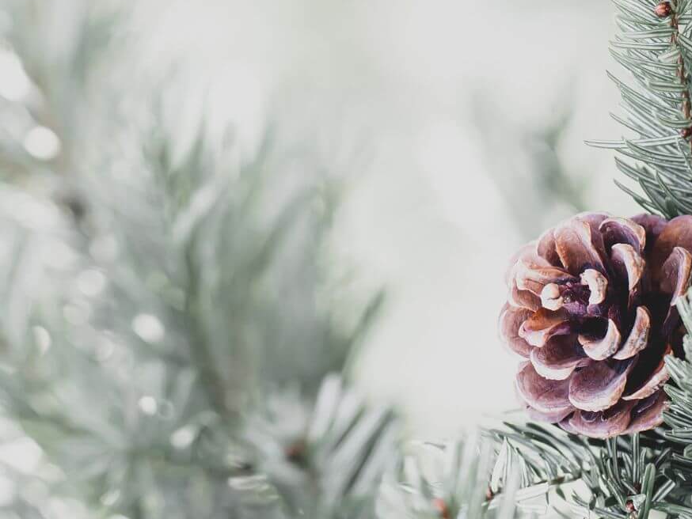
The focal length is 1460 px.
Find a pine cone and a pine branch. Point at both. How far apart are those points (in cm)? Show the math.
Pine cone: at (602, 318), depth ≈ 35.7 cm
Pine branch: at (688, 110), depth ≈ 35.2 cm
Difference in the image plane ≈ 5.5 cm
Depth difference = 35.7 − 35.2 = 0.5 cm
Total distance = √(difference in the image plane² + depth difference²) = √(5.5² + 0.5²) = 5.5 cm
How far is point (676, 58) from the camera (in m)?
0.348
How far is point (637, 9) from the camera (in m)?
0.344
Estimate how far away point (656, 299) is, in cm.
35.3
